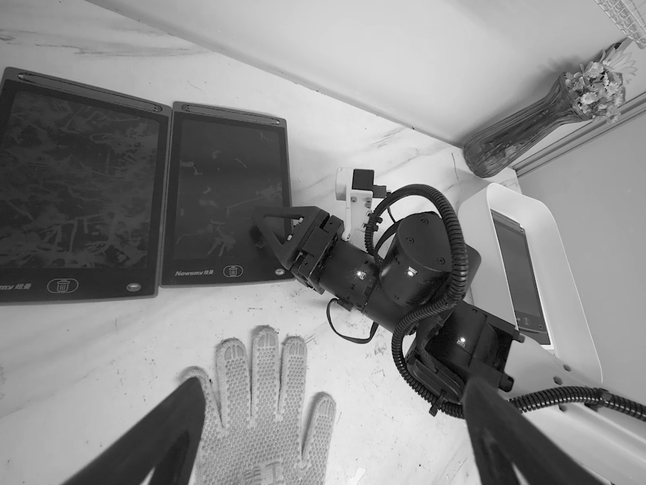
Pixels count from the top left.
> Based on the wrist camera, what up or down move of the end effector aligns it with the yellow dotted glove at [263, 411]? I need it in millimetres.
Around 192 mm down, I think.
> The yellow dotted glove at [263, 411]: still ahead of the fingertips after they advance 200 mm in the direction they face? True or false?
False
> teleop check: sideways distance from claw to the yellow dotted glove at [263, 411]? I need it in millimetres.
Around 81 mm left.
